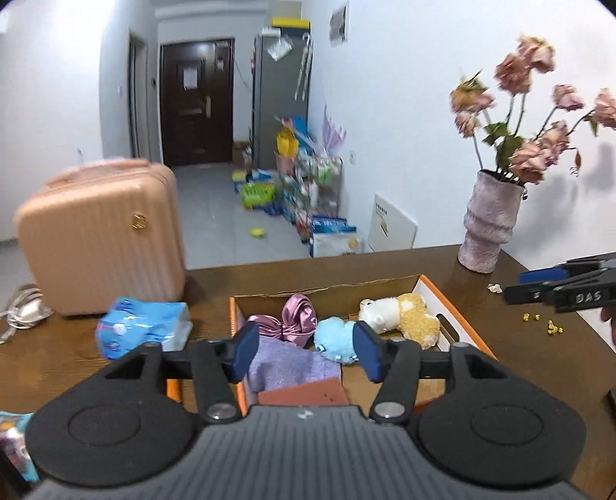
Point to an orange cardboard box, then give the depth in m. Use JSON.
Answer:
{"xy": [451, 311], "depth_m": 0.412}

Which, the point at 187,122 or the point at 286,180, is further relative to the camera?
the point at 187,122

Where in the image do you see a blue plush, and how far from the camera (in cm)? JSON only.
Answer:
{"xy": [335, 339], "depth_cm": 39.7}

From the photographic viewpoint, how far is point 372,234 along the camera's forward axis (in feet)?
5.417

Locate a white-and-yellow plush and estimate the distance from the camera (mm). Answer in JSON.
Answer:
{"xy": [404, 314], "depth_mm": 430}

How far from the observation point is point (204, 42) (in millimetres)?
3306

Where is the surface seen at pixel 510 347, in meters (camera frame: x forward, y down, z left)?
(0.420, 0.169, -0.380)

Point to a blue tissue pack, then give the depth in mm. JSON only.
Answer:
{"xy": [143, 327], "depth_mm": 352}

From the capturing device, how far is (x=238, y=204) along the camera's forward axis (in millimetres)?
2959

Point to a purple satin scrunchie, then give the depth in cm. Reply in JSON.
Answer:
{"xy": [293, 319], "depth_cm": 41.5}

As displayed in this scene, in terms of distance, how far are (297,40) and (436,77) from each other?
6.797ft

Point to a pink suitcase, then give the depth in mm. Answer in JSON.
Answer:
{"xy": [100, 239], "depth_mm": 359}

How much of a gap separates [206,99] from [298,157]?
2.758 metres

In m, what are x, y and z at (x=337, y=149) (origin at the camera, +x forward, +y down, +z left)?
(2.074, -0.812, -0.231)

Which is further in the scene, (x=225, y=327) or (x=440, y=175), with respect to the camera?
(x=440, y=175)

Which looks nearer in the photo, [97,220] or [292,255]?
[97,220]

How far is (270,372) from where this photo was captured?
1.097 ft

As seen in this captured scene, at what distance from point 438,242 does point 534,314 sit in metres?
0.659

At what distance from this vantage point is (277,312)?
1.442 ft

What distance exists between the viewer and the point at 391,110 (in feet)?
4.338

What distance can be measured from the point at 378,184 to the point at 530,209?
1.000 meters

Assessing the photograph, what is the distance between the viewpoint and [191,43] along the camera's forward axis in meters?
3.245

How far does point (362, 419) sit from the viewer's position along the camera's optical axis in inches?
2.22
